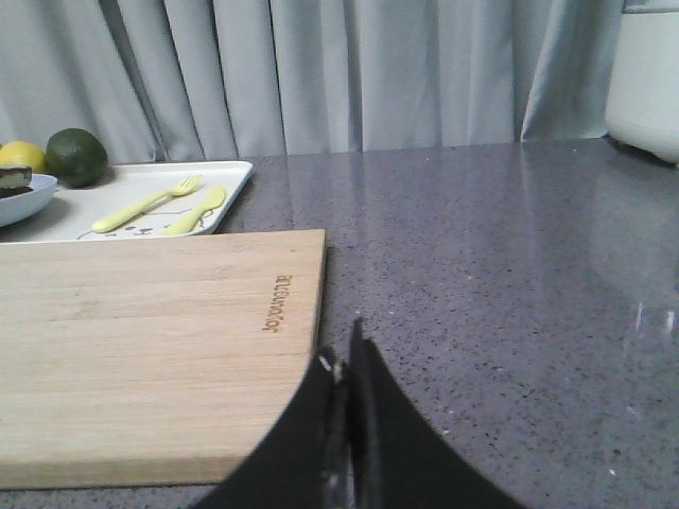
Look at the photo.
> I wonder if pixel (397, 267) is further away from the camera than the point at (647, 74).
No
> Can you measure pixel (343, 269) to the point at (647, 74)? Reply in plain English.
They're about 0.423 m apart.
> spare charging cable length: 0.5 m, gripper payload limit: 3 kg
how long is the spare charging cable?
0.5 m
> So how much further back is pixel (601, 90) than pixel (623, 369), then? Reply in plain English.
I'd say 0.454 m.
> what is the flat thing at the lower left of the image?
It's a light wooden board, likely a cutting board.
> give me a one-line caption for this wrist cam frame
A wooden board and a white tray with yellow utensils sit on a dark speckled countertop in front of a pale curtain.
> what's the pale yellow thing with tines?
It's a fork, lying on a white tray.
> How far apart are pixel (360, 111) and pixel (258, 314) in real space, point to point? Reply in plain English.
Just about 0.517 m.
